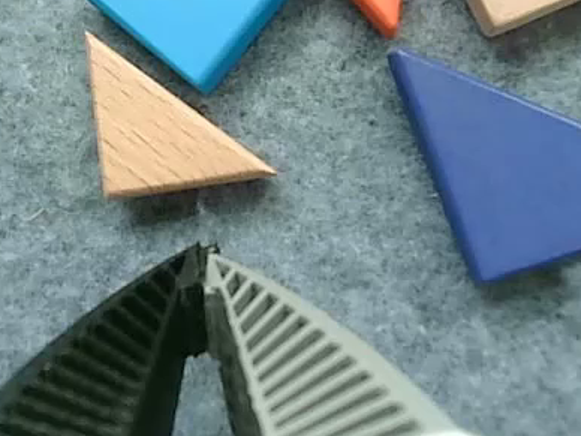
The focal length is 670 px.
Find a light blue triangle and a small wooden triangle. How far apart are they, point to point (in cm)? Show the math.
Light blue triangle: at (199, 17), depth ≈ 13.4 cm
Small wooden triangle: at (159, 147), depth ≈ 13.3 cm
Offset across the image ≈ 2.7 cm
Depth offset = 13.4 − 13.3 = 0.1 cm
Straight-line distance = √(offset across the image² + depth offset²) = √(2.7² + 0.1²) = 2.7 cm
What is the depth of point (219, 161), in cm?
13.1
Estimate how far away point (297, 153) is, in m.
0.14
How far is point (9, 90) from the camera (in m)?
0.15
